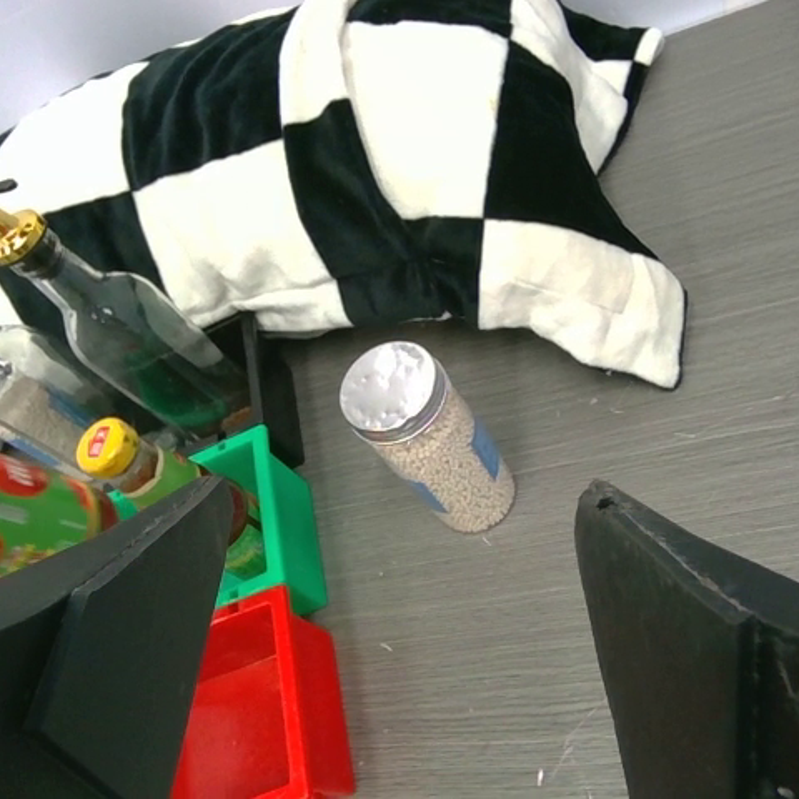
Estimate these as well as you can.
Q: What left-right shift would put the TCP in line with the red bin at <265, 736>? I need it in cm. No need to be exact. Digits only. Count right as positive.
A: -9
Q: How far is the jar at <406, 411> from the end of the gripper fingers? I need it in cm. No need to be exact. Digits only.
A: 22
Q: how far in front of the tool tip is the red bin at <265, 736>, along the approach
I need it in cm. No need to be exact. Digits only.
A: 5
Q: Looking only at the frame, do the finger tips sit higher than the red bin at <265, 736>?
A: yes
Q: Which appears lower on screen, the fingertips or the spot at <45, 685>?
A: the spot at <45, 685>
